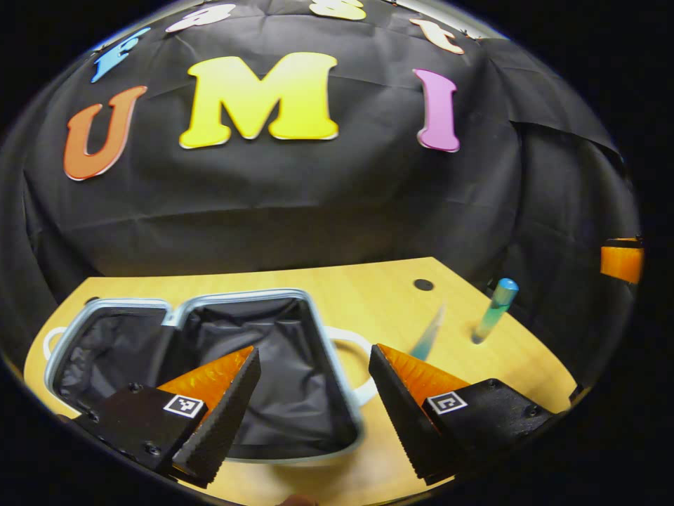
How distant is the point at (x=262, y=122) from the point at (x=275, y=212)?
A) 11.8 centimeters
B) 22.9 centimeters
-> B
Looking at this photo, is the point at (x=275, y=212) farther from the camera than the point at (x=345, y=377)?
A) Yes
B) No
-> A
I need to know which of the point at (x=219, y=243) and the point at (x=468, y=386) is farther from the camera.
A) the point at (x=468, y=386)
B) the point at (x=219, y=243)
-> B
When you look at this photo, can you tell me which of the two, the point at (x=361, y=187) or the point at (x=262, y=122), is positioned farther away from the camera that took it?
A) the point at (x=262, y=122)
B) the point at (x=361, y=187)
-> B
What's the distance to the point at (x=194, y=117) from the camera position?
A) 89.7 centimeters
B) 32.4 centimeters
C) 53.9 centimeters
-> B
